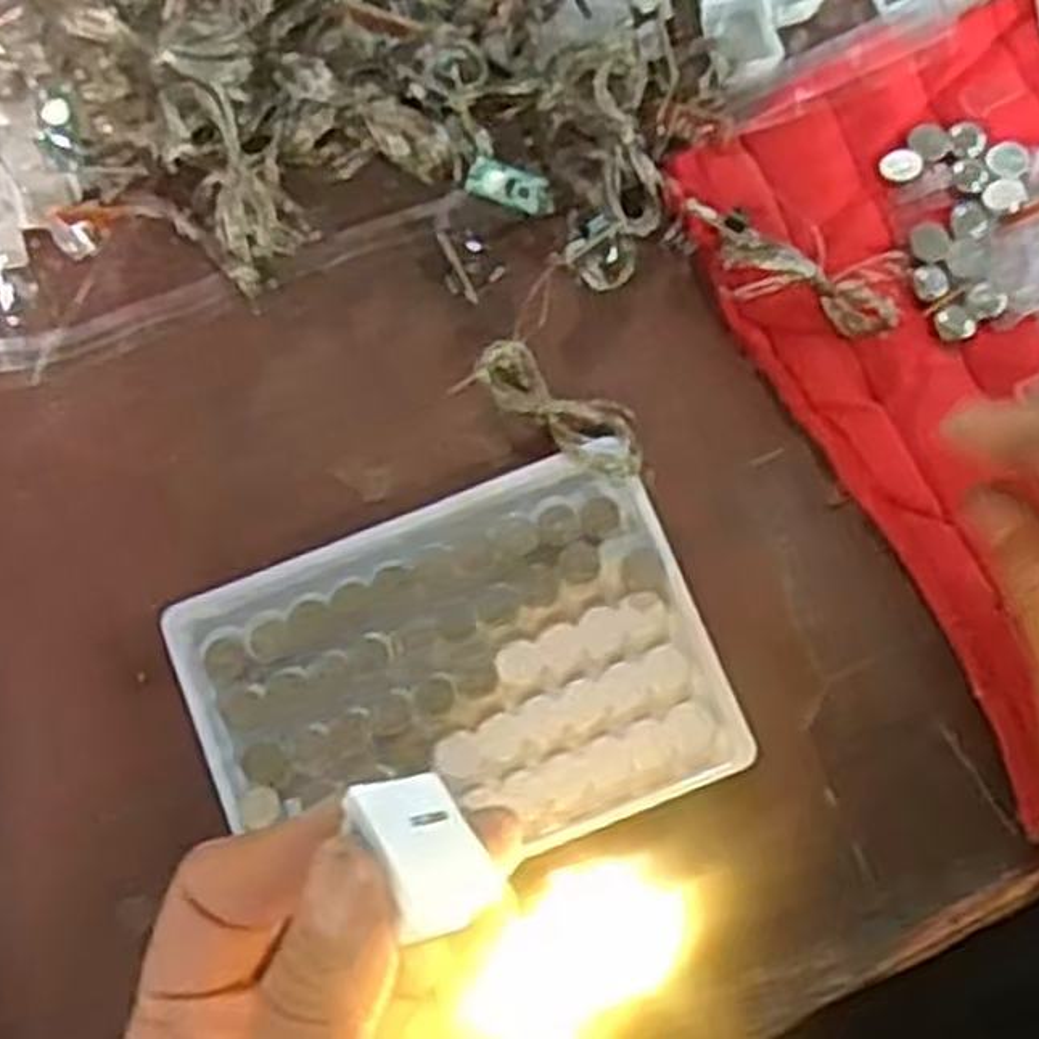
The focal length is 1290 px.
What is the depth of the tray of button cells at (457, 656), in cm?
33.5
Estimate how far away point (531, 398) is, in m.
0.345
